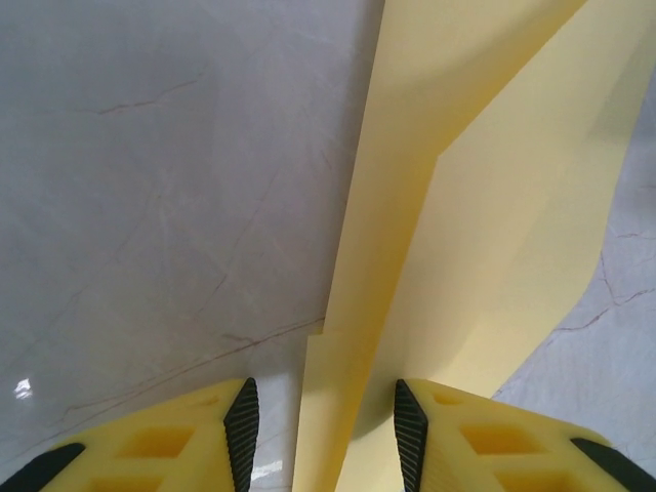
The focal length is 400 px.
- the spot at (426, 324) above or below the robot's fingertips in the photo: Above
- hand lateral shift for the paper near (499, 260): Right 5.1 cm
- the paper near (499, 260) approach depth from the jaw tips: 3.4 cm
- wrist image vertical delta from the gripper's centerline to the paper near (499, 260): Up 1.8 cm
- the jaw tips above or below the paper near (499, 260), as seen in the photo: Below
